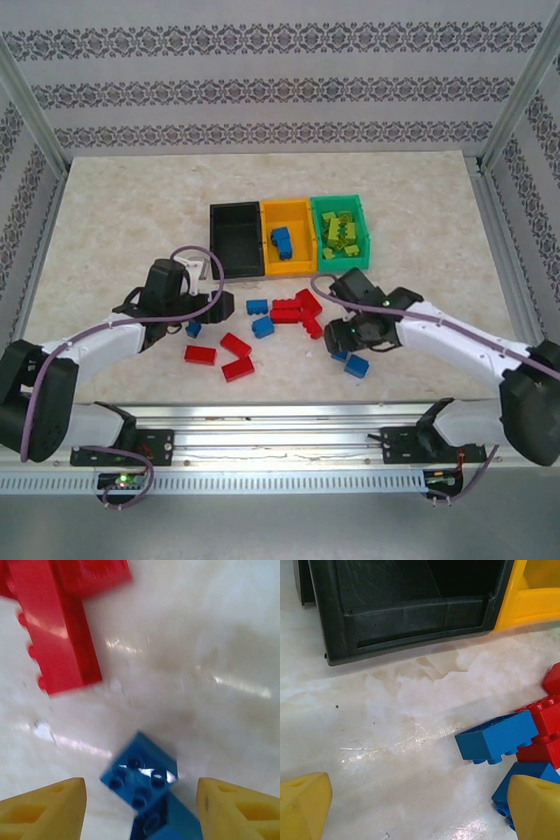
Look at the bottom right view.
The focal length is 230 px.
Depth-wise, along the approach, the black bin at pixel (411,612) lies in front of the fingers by 6.9 centimeters.
